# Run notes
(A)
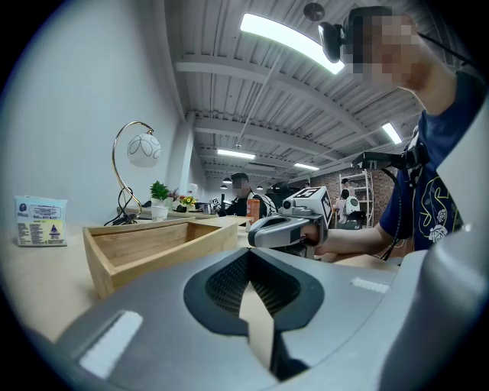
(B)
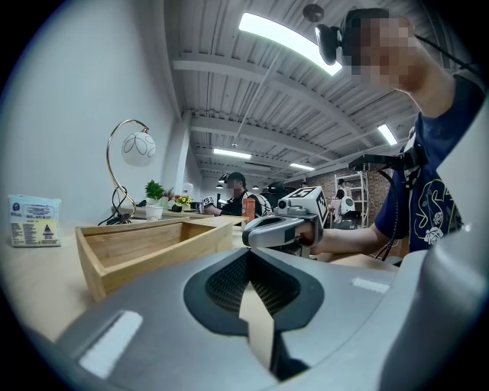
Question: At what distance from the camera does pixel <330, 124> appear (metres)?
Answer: 2.19 m.

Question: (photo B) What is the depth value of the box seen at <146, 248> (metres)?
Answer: 0.21 m.

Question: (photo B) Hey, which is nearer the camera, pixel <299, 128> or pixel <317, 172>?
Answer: Pixel <299, 128>.

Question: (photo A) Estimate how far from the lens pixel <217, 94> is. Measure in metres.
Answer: 1.92 m.

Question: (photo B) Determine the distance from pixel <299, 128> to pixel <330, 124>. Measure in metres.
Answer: 0.79 m.

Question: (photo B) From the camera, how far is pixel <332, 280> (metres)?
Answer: 0.04 m.

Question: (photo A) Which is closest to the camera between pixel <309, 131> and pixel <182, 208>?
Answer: Pixel <182, 208>.

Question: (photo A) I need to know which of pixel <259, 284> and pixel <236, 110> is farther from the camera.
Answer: Pixel <236, 110>.

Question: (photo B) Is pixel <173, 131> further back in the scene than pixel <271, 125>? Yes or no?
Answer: No.

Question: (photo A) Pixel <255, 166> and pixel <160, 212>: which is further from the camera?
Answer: Pixel <255, 166>.

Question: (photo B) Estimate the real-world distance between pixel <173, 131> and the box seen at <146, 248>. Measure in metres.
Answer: 2.64 m.

